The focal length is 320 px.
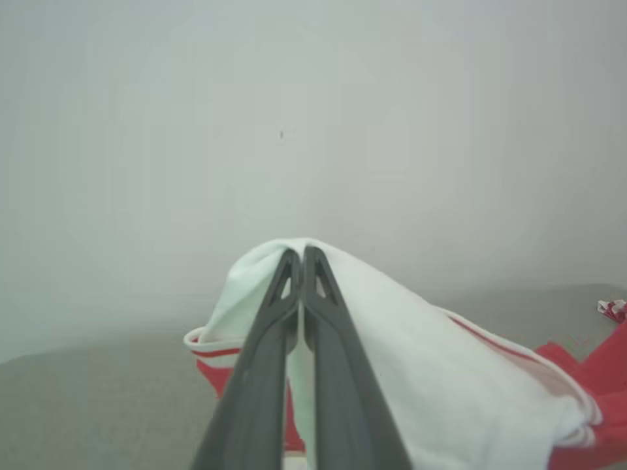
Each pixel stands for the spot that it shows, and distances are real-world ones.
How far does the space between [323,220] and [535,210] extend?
1.570ft

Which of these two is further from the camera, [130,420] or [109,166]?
[109,166]

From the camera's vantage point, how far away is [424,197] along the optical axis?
0.620 m

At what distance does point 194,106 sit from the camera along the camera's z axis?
0.466m

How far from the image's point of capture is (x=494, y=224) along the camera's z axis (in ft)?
2.257

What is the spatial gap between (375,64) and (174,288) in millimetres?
503

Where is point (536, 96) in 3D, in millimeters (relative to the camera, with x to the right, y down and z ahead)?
(419, -260, 613)

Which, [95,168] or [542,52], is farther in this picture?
[542,52]

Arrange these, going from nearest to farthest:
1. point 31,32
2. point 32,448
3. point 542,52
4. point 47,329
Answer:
point 32,448 < point 31,32 < point 47,329 < point 542,52

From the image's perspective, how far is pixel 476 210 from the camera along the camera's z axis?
0.663 meters

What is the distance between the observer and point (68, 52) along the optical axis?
15.85 inches

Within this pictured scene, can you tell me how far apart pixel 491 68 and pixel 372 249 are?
37.8 cm

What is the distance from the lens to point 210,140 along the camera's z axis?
0.487 meters

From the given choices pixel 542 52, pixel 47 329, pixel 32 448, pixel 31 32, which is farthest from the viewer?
pixel 542 52

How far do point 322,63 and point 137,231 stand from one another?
0.393 metres

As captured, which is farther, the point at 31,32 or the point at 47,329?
the point at 47,329

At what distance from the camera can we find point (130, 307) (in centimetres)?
53.4

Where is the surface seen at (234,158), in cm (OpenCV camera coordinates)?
(-12.6, -12.2, 50.4)

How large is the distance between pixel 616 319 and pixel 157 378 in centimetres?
67.8

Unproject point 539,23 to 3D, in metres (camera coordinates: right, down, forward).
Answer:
(0.394, -0.370, 0.567)

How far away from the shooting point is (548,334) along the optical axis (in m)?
0.471

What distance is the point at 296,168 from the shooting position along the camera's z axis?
21.14 inches

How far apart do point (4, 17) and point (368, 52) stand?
498 millimetres
